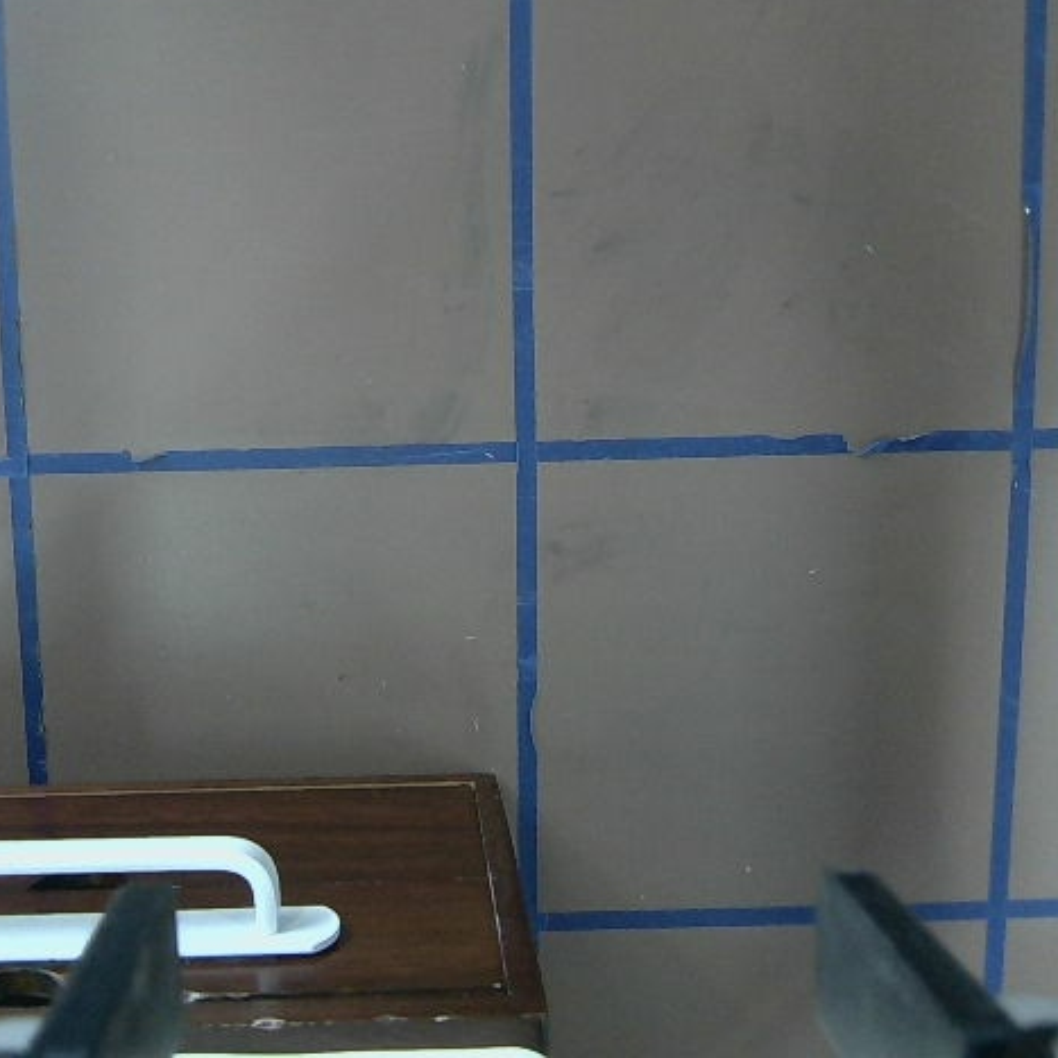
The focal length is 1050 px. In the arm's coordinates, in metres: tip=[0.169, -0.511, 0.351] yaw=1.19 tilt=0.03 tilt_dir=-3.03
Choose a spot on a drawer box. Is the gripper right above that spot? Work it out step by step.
Drawer box: pixel (431, 966)
Spot straight below the gripper: (450, 586)
Offset right in the picture ≈ -0.011 m
Offset up in the picture ≈ -0.105 m
Picture right, in the arm's axes = (cos(yaw), sin(yaw)) = (cos(1.19), sin(1.19)) = (0.372, 0.928)
Picture up, in the arm's axes = (-sin(yaw), cos(yaw)) = (-0.928, 0.372)
Move = offset right × picture right + offset up × picture up = -0.011 × (0.372, 0.928) + (-0.105) × (-0.928, 0.372) = (0.093, -0.049) m
Goal = tip + move = (0.169, -0.511) + (0.093, -0.049) = (0.262, -0.560) m
Distance to move = √(0.093² + (-0.049)²) = 0.105 m
Lined up (within 0.02 m)? 0.105 ≥ 0.02, so no
